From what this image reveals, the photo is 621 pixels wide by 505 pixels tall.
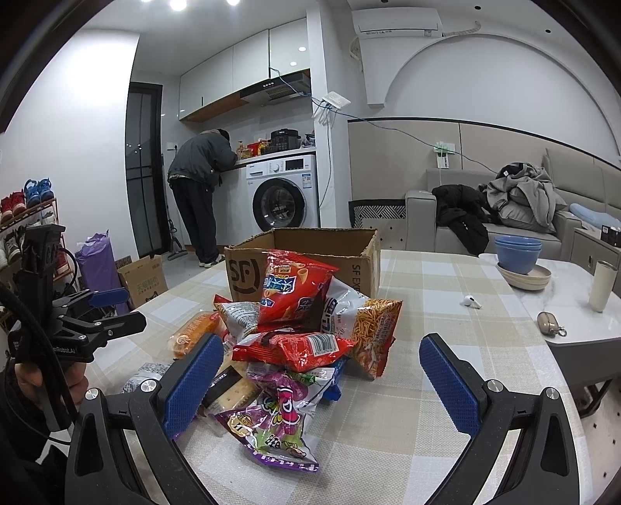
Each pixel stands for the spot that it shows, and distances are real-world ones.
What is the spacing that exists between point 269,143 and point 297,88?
0.77m

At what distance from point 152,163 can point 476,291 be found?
11.198 ft

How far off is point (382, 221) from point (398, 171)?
26.65 inches

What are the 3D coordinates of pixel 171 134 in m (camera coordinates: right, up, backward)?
(-2.101, 1.882, -2.470)

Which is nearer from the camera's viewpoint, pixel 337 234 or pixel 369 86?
pixel 337 234

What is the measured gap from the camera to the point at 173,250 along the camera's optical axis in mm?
2765

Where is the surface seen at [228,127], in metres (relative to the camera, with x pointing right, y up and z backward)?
(-1.381, 2.093, -2.888)

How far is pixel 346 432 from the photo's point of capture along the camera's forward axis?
0.579ft

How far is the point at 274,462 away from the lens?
5.40 inches

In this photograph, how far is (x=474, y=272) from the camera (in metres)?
0.48

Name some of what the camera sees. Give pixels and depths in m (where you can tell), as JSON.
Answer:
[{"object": "small pouch", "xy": [548, 323]}, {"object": "person", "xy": [202, 194], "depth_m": 2.066}, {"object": "white cup", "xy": [601, 286]}, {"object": "earbud", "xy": [470, 302], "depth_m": 0.343}, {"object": "red chip bag", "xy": [295, 288], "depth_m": 0.250}, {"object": "washing machine", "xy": [281, 194], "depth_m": 2.338}]

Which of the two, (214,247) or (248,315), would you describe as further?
(214,247)

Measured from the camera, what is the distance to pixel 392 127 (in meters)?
2.52

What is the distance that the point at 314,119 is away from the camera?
1.93 m

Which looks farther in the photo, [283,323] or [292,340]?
[283,323]

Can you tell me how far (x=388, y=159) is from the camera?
2.68 metres

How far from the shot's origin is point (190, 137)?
2.79 meters

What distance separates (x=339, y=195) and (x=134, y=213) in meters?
2.45
